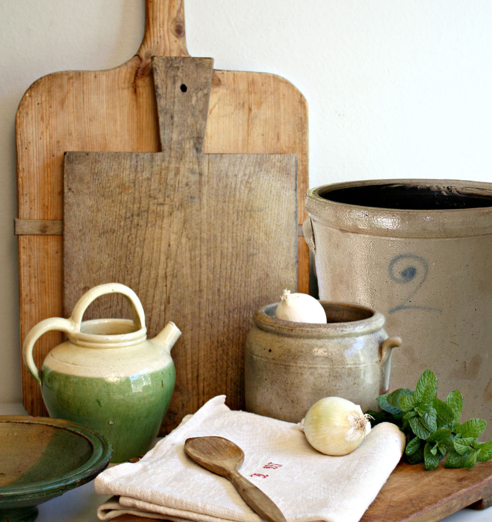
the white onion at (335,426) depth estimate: 968 millimeters
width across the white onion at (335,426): 72 millimeters
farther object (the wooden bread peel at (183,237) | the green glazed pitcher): the wooden bread peel
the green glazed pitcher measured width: 175 millimeters
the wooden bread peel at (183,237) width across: 308 millimeters
